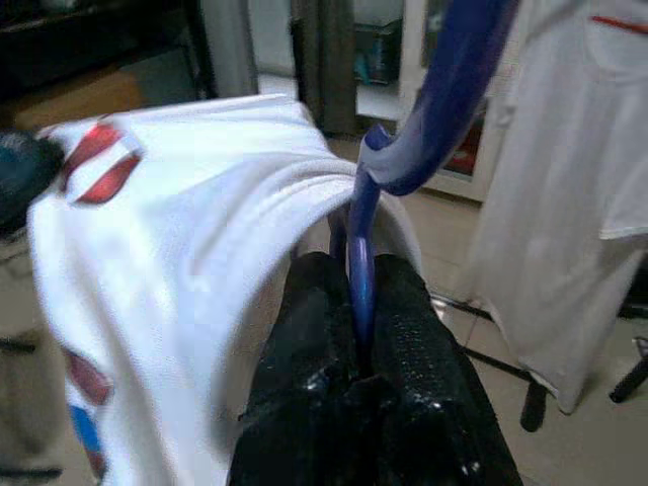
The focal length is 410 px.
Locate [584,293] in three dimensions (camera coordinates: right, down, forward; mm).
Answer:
(492, 102, 760)

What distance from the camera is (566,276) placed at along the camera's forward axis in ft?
2.62

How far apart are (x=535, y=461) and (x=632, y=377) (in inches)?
10.58

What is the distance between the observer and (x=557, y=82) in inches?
28.17

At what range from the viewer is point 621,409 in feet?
2.94

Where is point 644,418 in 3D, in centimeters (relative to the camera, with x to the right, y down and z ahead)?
(69.5, 38.8, 88.1)

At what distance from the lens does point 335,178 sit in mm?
102

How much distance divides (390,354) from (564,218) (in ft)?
2.75

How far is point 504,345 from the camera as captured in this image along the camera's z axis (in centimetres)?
102.8

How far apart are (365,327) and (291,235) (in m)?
0.03

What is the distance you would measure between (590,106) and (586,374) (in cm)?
52.7

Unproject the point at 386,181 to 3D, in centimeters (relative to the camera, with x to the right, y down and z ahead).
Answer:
(1.0, -0.9, 6.6)

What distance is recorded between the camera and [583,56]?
2.158 ft

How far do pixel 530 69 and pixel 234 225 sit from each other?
82.7 cm

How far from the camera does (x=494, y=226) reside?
0.96 meters

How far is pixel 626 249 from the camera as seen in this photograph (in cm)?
65.7

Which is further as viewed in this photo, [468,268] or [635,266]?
[468,268]

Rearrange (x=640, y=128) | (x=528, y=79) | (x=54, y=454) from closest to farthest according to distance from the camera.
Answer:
(x=640, y=128) < (x=528, y=79) < (x=54, y=454)

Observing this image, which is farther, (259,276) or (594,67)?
(594,67)

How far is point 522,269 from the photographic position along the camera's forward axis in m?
0.92

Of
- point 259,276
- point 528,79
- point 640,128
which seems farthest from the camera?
point 528,79

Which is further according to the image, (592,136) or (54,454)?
(54,454)

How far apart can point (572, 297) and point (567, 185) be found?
0.719 ft
